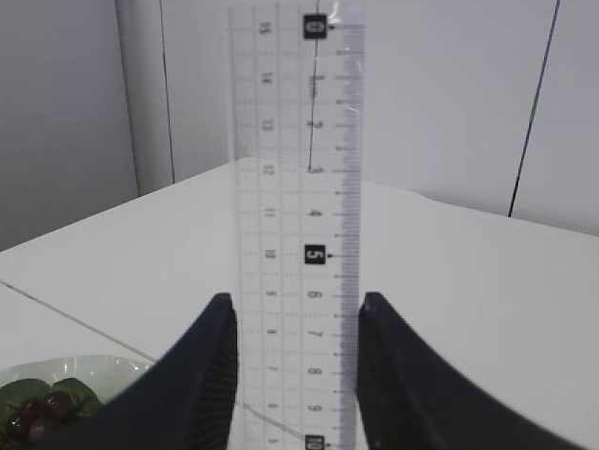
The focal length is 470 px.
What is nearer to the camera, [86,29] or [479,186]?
[479,186]

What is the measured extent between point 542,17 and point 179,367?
2.634 ft

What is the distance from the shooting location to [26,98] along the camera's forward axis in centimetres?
98.1

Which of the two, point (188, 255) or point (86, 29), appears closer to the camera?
point (188, 255)

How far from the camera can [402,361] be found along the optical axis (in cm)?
8.6

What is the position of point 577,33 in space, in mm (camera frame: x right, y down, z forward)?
(409, -282, 688)

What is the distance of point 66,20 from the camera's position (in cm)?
101.4

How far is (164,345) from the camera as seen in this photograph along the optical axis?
48.7cm

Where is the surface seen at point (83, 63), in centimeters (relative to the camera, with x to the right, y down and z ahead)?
(-49.4, -36.8, 107.2)

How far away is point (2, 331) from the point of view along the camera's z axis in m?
0.507

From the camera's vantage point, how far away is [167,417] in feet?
0.230

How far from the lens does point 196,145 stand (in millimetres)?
1156

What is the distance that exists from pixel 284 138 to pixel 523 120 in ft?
2.537

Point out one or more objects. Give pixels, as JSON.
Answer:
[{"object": "clear ruler", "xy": [295, 138]}]

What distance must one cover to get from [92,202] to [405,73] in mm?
825

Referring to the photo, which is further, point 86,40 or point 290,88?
point 86,40

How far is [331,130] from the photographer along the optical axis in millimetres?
105

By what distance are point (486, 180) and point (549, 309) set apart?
0.334m
